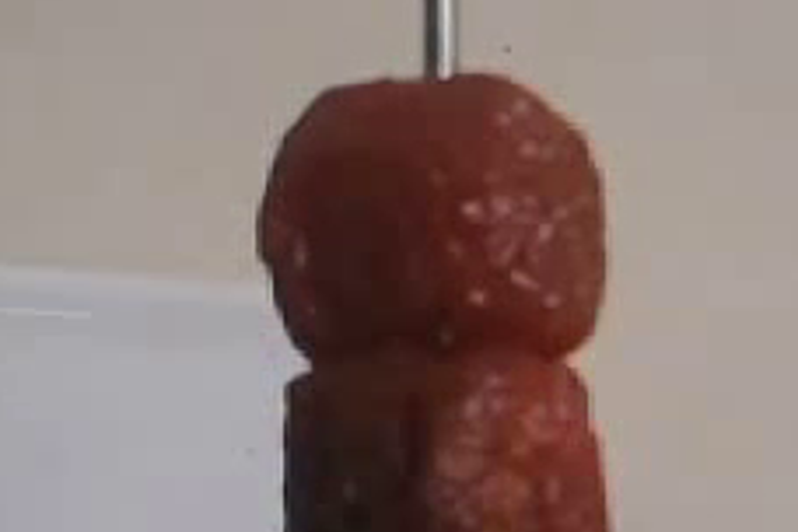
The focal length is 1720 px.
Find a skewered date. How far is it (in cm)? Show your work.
Location: (446, 484)
Endpoints: (285, 491), (603, 501)
Size in the image = sqrt((603 - 285)**2 + (501 - 491)**2) = 318 px
Real size ~ 2.1 cm
Distance = focal length * real size / size in the image = 1720 * 2.1 / 318 = 11.4 cm
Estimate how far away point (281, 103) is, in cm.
44.6
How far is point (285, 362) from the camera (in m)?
0.376
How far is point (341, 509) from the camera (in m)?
0.108
